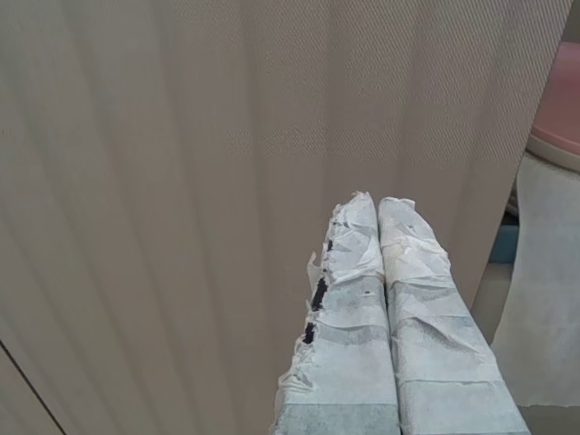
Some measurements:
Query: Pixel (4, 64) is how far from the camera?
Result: It's about 309 millimetres away.
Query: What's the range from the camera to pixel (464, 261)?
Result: Close to 388 millimetres.
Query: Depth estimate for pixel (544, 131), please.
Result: It's roughly 418 millimetres from the lens.
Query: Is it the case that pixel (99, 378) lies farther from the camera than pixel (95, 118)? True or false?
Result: true
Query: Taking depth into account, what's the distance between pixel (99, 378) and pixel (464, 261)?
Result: I'd say 365 millimetres.
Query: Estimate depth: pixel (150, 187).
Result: About 358 millimetres from the camera.
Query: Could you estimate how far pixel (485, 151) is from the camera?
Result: Looks like 322 millimetres.
